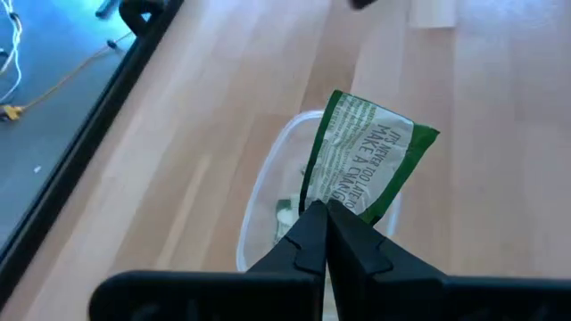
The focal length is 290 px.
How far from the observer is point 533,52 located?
0.873ft

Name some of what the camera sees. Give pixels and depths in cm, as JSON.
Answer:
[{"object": "green packet", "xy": [362, 165], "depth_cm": 11.2}]

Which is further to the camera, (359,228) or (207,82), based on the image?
(207,82)

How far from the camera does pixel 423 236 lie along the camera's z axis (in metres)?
0.217

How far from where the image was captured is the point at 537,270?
0.624 ft

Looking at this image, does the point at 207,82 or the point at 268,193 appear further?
the point at 207,82

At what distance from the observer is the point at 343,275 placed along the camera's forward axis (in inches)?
2.99

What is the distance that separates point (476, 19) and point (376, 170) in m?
0.294

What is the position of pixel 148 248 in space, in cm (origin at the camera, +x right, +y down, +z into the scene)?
(-13.0, 7.9, 26.6)

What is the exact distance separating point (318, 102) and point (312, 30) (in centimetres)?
11.4

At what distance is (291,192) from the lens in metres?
0.253

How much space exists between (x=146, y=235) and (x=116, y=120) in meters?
0.173

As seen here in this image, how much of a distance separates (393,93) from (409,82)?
20 millimetres

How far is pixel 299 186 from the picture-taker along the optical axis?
25.3 centimetres

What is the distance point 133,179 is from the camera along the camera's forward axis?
31.1 centimetres

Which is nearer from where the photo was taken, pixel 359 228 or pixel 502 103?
pixel 359 228

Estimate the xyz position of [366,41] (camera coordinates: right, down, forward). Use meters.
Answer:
(0.088, -0.138, 0.323)

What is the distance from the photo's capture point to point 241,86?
33.9 cm
